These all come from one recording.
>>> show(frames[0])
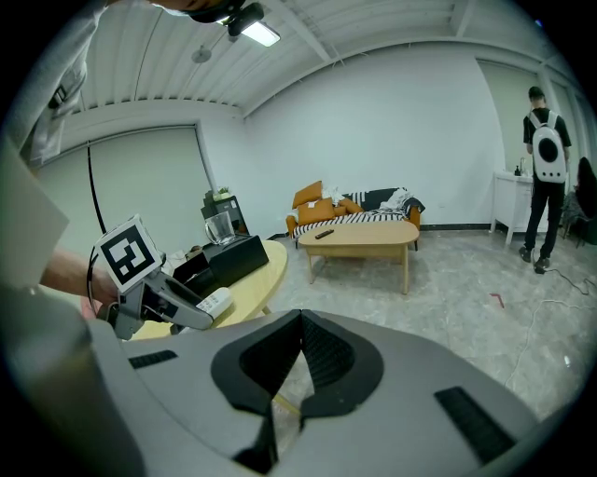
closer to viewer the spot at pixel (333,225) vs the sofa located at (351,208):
The spot at pixel (333,225).
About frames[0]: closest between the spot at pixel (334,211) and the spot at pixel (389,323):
The spot at pixel (389,323).
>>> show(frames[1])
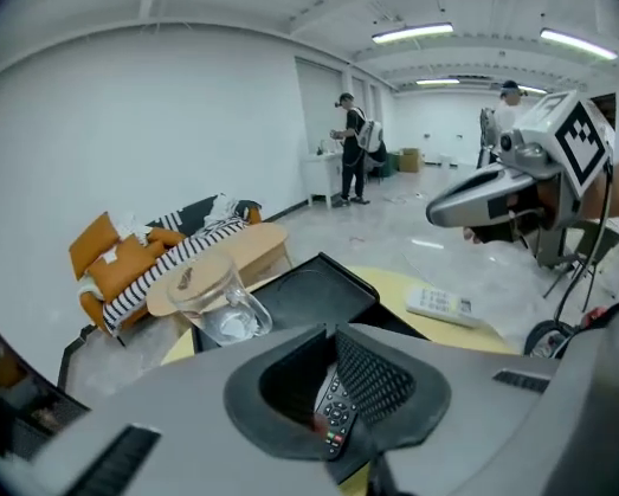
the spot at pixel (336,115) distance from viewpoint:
3.20 meters.
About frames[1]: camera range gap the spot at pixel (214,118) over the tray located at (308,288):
1.41 meters.
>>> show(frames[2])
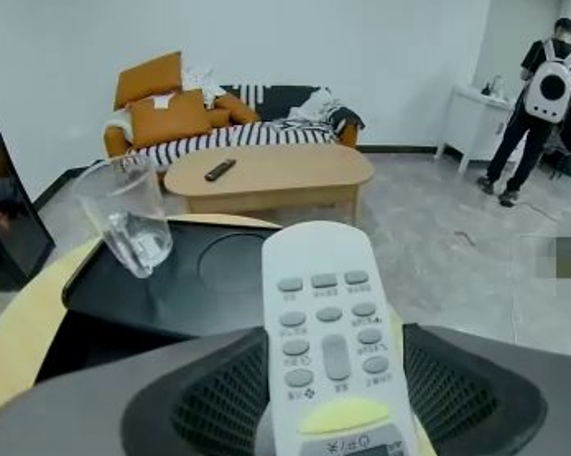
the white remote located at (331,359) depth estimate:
0.08 meters.
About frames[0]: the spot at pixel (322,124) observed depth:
1.80 meters.
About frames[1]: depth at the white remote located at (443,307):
0.24 meters.
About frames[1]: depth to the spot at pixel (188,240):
1.57 meters.
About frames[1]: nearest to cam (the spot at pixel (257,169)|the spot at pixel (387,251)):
The spot at pixel (387,251).
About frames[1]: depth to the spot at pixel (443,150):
4.40 meters.
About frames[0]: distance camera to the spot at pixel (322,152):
2.00 meters.
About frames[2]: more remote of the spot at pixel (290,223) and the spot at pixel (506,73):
The spot at pixel (506,73).
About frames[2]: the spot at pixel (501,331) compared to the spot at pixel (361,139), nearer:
The spot at pixel (501,331).
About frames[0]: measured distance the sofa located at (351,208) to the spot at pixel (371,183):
0.49 meters.
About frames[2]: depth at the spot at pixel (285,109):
1.94 meters.
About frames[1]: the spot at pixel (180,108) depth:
1.38 meters.
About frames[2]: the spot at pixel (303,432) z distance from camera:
0.07 meters.
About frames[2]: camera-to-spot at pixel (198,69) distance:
1.74 meters.
